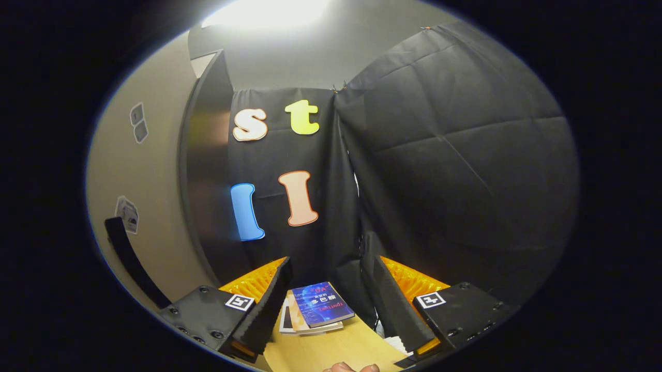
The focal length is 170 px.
* **camera-nearest of the surface at (440, 165) and the surface at (302, 221):** the surface at (440, 165)
* **the surface at (415, 77) observed depth:** 40.9 cm
* **the surface at (289, 182)/the surface at (433, 211) farther from lens:** the surface at (289, 182)
* **the surface at (296, 150) depth:** 80.9 cm
